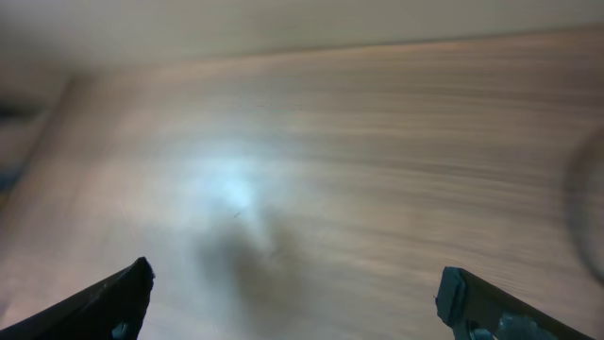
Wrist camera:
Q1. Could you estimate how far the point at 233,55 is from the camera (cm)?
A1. 67.0cm.

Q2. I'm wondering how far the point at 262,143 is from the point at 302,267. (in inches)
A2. 9.1in.

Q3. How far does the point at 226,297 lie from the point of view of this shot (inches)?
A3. 18.7in.

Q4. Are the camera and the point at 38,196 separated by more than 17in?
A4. Yes.

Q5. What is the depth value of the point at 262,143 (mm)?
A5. 559mm.

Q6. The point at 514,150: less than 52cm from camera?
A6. Yes.

